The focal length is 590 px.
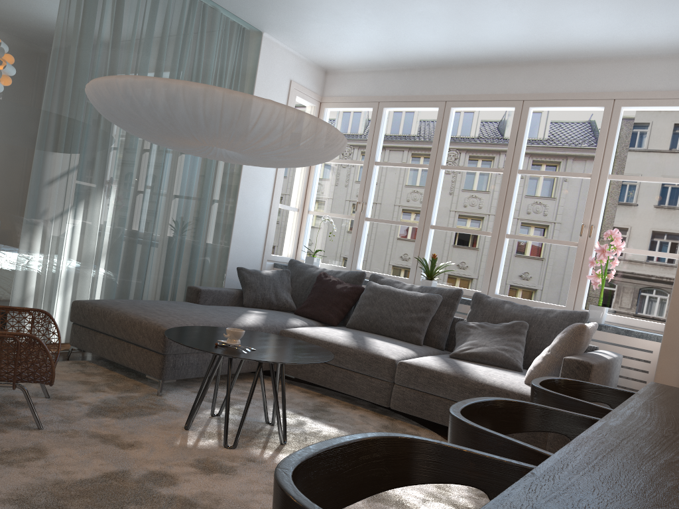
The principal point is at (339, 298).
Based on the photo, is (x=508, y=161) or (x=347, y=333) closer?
(x=347, y=333)

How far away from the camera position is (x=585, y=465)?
1.04 meters

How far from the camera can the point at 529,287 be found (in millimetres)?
57872

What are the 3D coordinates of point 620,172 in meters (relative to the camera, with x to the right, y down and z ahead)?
(25.59, -11.48, 53.43)

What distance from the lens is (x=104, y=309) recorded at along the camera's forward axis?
3697mm

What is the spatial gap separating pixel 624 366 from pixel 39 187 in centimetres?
410

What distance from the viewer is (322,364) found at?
3.94m

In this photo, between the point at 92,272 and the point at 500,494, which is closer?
the point at 500,494

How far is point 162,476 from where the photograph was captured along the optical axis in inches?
90.5

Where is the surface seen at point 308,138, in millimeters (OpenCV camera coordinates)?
(-159, -824, 3025)

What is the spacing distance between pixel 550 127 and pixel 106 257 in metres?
59.8

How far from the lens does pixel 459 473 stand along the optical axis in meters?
1.04

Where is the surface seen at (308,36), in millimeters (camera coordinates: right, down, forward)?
(-265, -2247, 5031)

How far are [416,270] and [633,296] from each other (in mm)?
54459

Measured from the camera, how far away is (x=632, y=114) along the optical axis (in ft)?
173

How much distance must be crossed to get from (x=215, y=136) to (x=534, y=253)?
58489 mm

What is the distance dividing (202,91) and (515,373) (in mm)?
2413

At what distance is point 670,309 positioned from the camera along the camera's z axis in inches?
130

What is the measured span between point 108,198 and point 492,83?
10.5 feet

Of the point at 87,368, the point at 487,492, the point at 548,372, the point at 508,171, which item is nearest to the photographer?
the point at 487,492

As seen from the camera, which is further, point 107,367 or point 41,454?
point 107,367

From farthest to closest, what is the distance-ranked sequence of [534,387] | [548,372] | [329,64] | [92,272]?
[329,64] > [92,272] > [548,372] > [534,387]

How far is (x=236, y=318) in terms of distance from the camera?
13.2 ft
